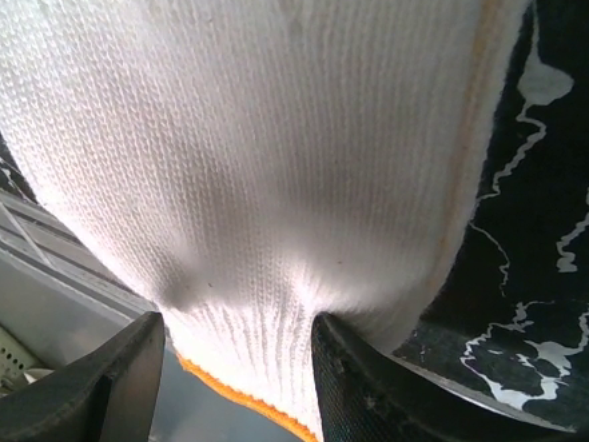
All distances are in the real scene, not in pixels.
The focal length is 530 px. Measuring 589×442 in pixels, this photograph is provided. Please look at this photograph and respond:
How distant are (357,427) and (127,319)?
0.239 meters

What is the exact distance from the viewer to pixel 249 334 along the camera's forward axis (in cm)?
15.0

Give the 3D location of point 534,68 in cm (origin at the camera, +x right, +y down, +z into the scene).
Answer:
(3.4, -2.2, 7.9)

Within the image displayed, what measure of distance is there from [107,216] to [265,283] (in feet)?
0.139

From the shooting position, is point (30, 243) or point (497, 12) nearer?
point (497, 12)

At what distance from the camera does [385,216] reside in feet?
0.332

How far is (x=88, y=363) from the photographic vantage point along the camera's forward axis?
0.096 meters

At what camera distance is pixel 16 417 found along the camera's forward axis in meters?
0.068

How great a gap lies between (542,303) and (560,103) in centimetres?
4.9

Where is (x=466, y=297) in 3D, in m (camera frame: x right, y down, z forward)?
(0.040, 0.018, 0.124)

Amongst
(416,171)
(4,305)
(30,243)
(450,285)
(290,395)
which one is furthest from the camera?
(4,305)

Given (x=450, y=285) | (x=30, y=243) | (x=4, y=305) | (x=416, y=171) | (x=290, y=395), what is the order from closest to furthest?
(x=416, y=171) < (x=450, y=285) < (x=290, y=395) < (x=30, y=243) < (x=4, y=305)

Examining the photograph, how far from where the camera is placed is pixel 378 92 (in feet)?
0.274

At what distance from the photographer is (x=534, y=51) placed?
0.254 ft

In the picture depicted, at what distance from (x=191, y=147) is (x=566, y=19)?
6.6cm

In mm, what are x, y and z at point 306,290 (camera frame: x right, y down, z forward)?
(3, 17, 127)

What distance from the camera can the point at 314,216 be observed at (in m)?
0.108

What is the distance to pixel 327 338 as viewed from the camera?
4.83 inches

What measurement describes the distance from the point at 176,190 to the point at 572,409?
0.112 meters

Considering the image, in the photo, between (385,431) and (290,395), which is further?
(290,395)

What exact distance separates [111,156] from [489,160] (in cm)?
7.6

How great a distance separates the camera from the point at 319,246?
0.373 feet

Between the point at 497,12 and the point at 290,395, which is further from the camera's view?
the point at 290,395
